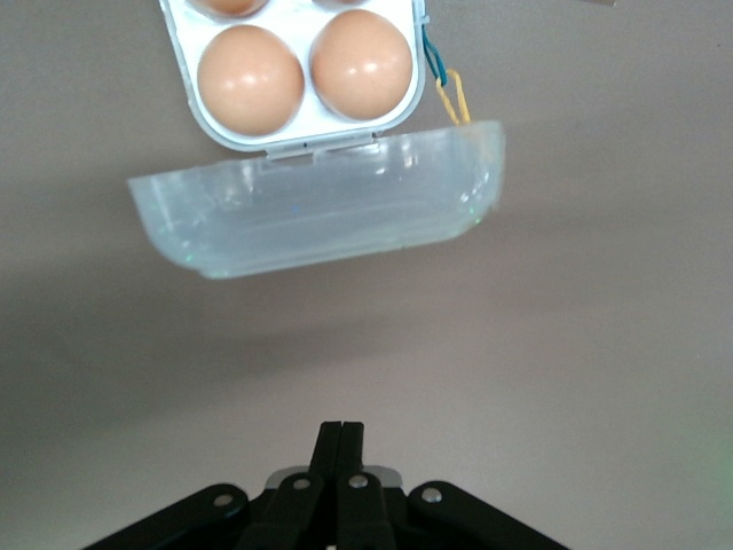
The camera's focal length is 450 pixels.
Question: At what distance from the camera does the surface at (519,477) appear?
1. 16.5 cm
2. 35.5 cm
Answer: 2. 35.5 cm

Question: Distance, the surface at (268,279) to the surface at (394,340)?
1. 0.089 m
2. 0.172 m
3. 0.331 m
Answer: 1. 0.089 m

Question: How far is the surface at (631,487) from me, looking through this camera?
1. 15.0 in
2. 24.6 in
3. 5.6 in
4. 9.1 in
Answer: 1. 15.0 in

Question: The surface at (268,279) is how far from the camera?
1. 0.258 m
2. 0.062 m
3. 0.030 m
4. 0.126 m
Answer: 1. 0.258 m

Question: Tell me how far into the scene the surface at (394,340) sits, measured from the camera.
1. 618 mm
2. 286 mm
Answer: 2. 286 mm

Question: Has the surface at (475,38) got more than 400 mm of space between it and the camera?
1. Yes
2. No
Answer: 2. No

